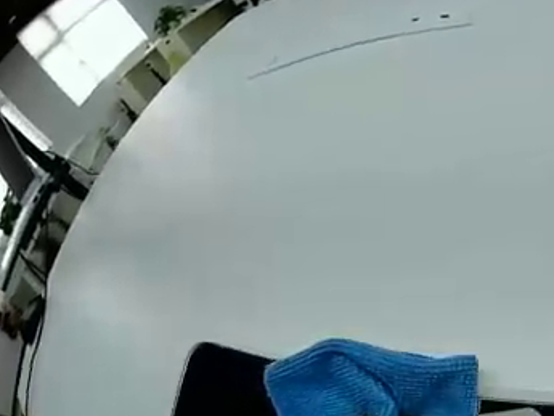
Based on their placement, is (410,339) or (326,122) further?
(326,122)

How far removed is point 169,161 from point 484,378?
420 millimetres

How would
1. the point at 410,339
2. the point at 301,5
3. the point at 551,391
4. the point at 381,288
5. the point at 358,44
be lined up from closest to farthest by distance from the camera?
the point at 551,391 → the point at 410,339 → the point at 381,288 → the point at 358,44 → the point at 301,5

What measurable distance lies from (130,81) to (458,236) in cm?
489.8

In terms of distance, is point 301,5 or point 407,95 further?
point 301,5

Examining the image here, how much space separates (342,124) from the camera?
25.8cm

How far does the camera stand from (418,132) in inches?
8.14

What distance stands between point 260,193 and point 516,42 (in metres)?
0.256

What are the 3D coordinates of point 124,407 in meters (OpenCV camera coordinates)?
(-0.136, 0.148, 0.221)

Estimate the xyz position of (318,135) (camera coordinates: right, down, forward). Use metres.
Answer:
(0.031, -0.058, 0.266)

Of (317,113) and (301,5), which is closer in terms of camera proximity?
(317,113)

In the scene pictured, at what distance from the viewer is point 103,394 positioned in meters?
0.248

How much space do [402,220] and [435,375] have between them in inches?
3.86

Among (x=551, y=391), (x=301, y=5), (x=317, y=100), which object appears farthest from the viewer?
(x=301, y=5)

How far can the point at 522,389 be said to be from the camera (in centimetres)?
8.9

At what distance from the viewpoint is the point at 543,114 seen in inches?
6.28

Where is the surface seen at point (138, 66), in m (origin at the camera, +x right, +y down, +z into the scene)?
(-2.030, -2.008, 4.192)

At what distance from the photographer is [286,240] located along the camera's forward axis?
0.699 feet

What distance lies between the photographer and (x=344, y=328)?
15.3cm

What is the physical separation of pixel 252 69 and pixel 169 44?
3779mm

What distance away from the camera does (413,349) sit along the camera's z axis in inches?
5.01

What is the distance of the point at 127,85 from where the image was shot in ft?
13.695

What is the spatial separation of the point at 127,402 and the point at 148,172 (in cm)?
31.7
